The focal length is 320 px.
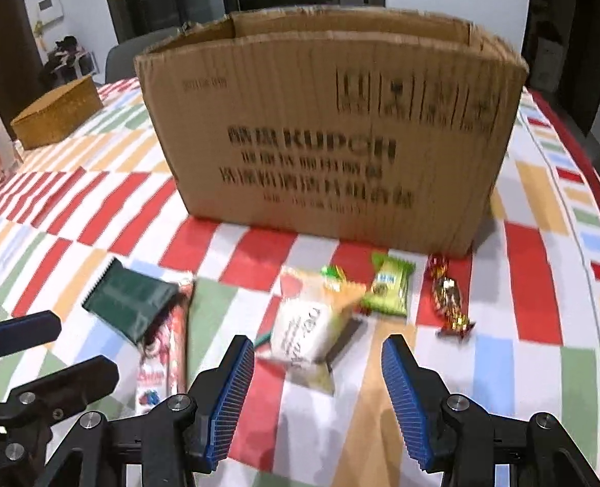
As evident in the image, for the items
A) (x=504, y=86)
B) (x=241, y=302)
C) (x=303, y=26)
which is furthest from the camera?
(x=303, y=26)

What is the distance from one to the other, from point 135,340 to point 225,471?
0.101m

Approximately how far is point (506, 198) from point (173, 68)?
29.6 cm

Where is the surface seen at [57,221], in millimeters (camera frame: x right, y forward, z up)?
(-307, 313, 31)

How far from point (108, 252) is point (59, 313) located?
0.077 meters

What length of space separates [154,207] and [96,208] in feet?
0.303

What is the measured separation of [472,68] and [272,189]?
0.147m

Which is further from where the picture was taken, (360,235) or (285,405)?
(360,235)

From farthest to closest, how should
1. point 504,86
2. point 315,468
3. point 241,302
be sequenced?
point 241,302 > point 315,468 > point 504,86

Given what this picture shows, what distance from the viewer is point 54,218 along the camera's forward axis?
1.051 feet

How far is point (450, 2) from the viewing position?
876 millimetres

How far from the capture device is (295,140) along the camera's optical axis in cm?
17.7

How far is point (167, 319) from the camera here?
0.195m

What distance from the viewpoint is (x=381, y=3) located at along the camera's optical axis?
988mm

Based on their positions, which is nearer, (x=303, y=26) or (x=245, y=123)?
(x=245, y=123)

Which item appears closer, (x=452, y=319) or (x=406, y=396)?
(x=406, y=396)

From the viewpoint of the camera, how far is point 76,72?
4.755 ft

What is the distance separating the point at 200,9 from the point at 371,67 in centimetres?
207.4

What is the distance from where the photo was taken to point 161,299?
19.9 centimetres

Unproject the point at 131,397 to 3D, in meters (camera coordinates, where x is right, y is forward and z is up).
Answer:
(-0.114, 0.171, -0.101)

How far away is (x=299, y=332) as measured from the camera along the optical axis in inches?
6.39

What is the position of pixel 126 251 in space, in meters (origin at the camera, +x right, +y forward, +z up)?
(-0.159, 0.259, -0.006)

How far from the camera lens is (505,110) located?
4.71 inches
